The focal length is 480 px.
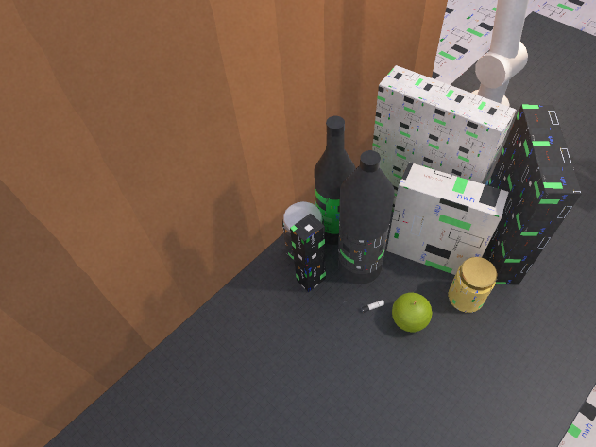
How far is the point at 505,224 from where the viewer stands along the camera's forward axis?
0.849m

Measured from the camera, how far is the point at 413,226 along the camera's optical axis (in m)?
0.873

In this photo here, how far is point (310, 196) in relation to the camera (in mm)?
1658

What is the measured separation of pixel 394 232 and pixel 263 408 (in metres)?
0.403

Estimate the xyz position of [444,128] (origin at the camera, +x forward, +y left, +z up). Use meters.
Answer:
(0.788, -0.242, 0.157)

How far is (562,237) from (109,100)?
924 mm

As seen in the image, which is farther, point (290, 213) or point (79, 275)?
point (79, 275)

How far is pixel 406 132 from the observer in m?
0.846

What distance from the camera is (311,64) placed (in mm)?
1258

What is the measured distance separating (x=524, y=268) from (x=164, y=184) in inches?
30.52

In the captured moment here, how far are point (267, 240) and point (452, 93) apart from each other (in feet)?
3.067

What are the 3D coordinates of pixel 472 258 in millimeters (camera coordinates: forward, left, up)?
(835, -311, -62)

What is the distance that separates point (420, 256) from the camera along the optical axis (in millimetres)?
935

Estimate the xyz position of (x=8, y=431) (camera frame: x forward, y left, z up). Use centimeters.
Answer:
(115.1, 70.4, -50.5)

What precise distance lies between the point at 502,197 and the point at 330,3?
2.256 feet

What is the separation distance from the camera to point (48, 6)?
2.355 feet

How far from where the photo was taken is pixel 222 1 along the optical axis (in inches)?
37.07

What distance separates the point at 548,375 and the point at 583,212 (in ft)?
1.278

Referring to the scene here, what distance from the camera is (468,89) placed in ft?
4.094
